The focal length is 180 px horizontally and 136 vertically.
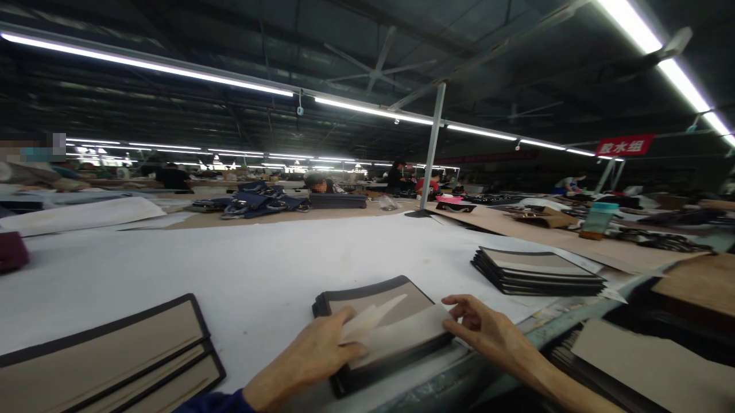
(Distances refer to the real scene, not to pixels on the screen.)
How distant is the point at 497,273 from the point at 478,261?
9.9 cm

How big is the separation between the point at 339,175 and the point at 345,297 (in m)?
6.04

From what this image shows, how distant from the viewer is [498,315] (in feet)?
0.76

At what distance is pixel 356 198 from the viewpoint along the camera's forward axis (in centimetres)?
150.0

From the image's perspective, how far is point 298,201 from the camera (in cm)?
131.4

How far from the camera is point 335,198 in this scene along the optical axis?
1.47 metres

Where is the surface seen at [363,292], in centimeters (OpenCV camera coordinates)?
(-0.3, 21.9, 35.2)

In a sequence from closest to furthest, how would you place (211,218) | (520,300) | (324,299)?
(324,299), (520,300), (211,218)

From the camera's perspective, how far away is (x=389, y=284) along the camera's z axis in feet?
1.26

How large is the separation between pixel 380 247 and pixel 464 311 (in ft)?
1.25

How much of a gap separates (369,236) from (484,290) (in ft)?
1.42

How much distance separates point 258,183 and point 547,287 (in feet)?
5.21

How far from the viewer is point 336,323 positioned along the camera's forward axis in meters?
0.23

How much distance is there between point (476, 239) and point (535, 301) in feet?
1.23

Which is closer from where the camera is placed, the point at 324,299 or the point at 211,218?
the point at 324,299

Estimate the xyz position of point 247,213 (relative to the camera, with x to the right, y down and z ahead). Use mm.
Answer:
(-674, 36, 1031)

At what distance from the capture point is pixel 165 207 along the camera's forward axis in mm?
1006

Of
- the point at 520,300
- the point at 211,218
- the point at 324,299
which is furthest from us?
the point at 211,218

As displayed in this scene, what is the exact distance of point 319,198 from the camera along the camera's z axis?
1457 millimetres

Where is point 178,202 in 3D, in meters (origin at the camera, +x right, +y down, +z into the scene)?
(-1.201, -0.058, 1.153)

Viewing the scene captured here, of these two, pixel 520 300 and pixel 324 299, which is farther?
pixel 520 300

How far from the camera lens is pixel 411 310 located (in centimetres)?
30.4
